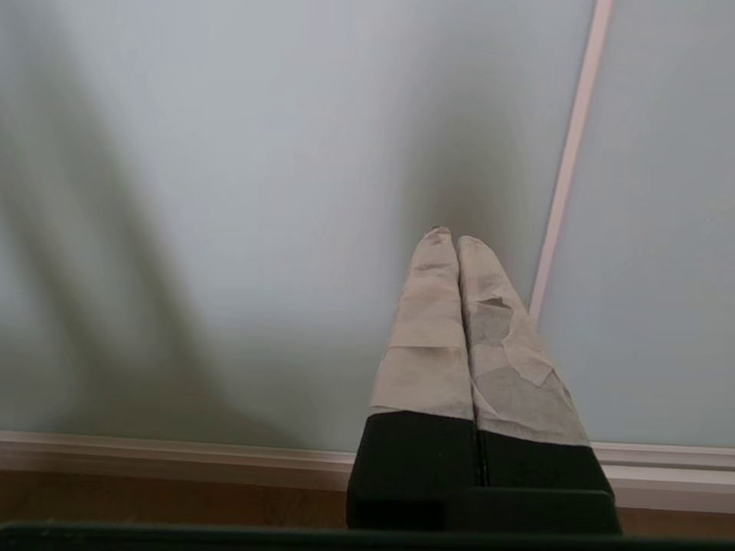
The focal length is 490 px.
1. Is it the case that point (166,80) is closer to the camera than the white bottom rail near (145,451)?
yes
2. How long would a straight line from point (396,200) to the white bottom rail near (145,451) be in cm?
I get 61.9 cm.
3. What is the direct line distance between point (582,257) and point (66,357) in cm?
Roughly 70.6 cm in a straight line.
